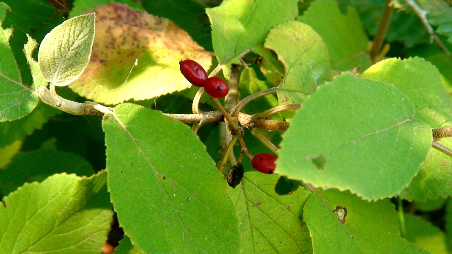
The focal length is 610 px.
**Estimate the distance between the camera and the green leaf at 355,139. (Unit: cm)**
14.2 cm

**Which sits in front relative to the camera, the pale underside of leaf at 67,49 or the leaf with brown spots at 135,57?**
The pale underside of leaf

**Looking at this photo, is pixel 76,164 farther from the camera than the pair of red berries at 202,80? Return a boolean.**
True

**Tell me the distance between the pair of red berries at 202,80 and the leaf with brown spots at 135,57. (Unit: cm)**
3.8 cm

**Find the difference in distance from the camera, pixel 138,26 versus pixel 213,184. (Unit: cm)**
4.2 cm

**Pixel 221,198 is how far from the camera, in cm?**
16.8 cm

